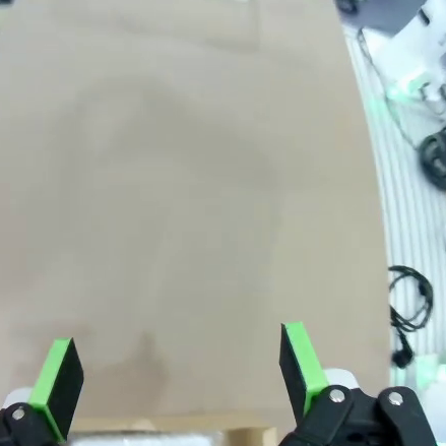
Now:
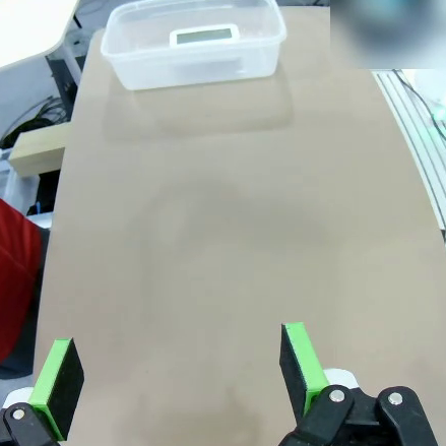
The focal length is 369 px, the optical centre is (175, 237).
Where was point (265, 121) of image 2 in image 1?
[229, 43]
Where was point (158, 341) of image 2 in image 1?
[75, 251]
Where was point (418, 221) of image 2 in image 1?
[360, 184]
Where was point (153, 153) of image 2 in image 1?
[103, 45]
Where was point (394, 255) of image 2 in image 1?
[332, 210]
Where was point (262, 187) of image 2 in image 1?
[213, 107]
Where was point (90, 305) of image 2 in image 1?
[3, 199]
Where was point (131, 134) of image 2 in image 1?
[82, 20]
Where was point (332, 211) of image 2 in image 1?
[280, 150]
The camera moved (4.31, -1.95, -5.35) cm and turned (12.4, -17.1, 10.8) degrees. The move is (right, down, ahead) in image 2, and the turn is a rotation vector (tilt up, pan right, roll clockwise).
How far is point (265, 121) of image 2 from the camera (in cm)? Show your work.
Match in image 1: (229, 43)
Lens distortion: too large to triangulate
Depth ~ 58.8 cm
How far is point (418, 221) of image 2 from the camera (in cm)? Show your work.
Match in image 1: (360, 184)
Lens distortion: too large to triangulate
Depth ~ 46.5 cm
